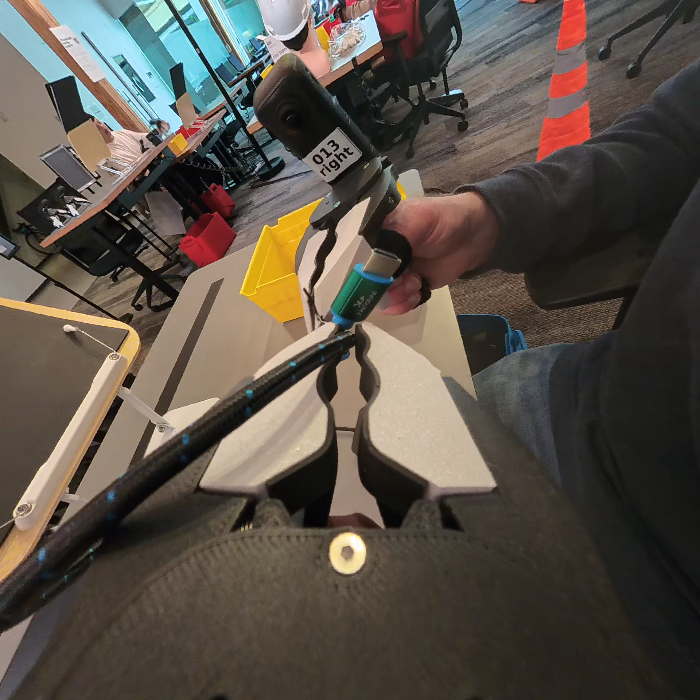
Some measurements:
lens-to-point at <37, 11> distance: 2.75 m.
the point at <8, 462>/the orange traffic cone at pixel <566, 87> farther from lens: The orange traffic cone at pixel <566, 87>.
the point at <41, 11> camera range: 2.79 m.
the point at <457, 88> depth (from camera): 2.59 m.
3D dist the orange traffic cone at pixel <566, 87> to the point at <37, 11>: 4.67 m.
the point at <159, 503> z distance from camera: 0.06 m.
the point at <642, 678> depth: 0.04 m.
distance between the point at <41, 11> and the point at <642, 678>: 5.20 m.
